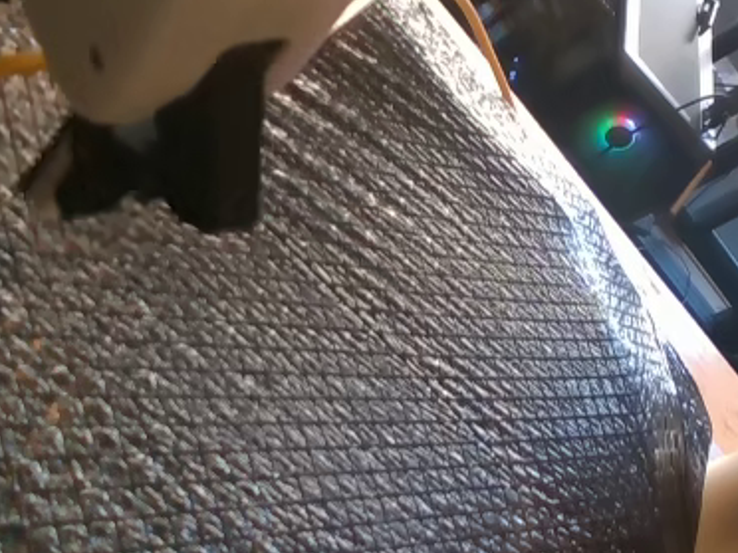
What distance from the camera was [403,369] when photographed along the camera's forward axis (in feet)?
1.42

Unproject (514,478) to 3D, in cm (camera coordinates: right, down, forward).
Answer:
(5.5, 7.6, 45.3)

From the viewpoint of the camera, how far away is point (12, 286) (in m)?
0.33

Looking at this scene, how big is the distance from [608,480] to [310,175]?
18.0cm

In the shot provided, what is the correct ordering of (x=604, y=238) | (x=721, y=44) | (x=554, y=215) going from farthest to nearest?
(x=721, y=44) → (x=604, y=238) → (x=554, y=215)

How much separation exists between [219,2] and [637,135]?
5.186ft

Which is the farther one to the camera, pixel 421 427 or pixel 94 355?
pixel 421 427

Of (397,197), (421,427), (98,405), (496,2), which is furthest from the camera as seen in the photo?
(496,2)

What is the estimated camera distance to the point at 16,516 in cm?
29.6

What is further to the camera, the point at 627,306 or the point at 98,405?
the point at 627,306

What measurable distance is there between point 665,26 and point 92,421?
1646mm

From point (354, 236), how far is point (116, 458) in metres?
0.15

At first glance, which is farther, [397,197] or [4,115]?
[397,197]

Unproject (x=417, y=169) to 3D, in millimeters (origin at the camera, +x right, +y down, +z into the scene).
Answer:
(20, -44, 495)

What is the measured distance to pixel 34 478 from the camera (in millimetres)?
304

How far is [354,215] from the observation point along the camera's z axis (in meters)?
0.45

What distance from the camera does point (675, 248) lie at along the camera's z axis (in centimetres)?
267.5

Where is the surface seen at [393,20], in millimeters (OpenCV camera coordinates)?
(11, -111, 527)

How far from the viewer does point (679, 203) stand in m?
1.78

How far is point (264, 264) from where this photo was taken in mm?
406

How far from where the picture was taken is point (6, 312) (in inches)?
12.83

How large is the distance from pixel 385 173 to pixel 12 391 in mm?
202

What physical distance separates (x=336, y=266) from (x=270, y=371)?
0.201 ft
